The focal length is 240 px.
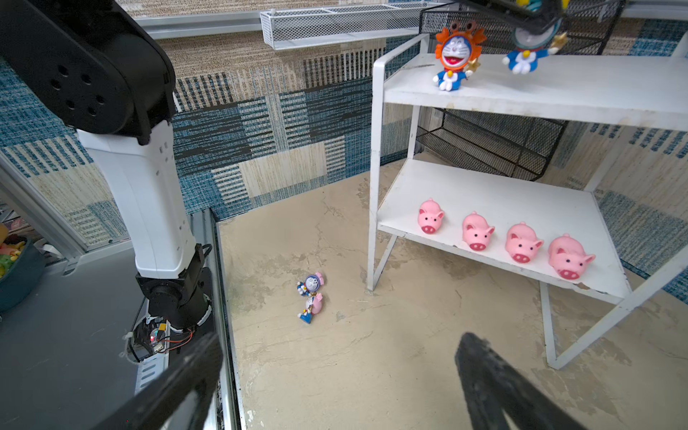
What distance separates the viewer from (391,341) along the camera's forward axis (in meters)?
0.392

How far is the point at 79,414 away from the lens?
1.126 feet

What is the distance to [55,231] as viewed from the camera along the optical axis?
0.543 m

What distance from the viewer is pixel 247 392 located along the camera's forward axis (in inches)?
13.94

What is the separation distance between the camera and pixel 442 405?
328 mm

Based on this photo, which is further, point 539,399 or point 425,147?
point 425,147

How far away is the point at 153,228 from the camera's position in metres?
0.280

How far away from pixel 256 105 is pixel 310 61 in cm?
16.9

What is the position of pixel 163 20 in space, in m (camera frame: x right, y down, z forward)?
(-0.323, -0.327, 0.441)

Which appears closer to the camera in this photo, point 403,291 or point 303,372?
point 303,372

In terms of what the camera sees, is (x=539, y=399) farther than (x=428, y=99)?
No

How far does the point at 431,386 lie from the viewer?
345mm

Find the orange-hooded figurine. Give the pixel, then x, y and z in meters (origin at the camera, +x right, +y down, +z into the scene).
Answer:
(452, 56), at (0.101, -0.130, 0.216)

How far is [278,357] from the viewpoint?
0.386 metres

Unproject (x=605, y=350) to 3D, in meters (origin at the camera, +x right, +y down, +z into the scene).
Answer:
(0.398, 0.196, 0.363)

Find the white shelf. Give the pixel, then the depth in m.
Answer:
(558, 89), 0.215 m

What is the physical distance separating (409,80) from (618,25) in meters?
0.438

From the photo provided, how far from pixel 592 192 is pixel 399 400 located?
1.352 feet

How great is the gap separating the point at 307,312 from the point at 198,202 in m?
0.455
